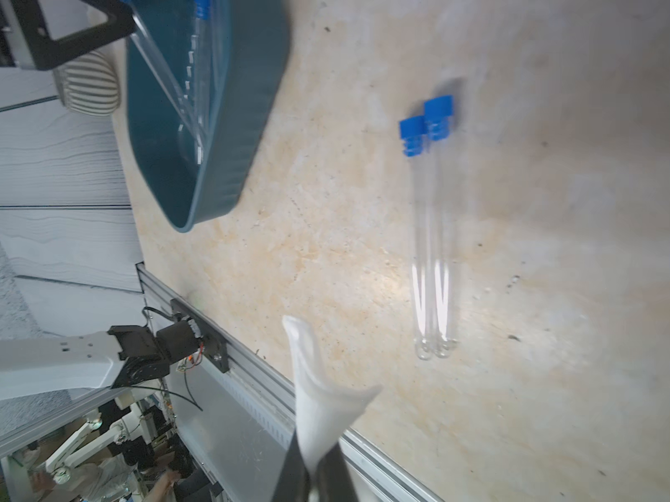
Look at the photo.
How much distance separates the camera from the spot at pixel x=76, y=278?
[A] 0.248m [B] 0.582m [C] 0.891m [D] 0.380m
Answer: B
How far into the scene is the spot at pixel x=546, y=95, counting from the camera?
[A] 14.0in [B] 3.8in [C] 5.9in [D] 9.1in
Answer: C
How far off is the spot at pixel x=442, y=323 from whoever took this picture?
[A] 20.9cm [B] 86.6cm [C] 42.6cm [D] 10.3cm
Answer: A
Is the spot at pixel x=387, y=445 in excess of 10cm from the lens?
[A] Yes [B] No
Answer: A
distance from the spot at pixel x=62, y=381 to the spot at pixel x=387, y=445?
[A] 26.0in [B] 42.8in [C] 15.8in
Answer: C
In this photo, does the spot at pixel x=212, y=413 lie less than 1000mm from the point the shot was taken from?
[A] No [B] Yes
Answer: B
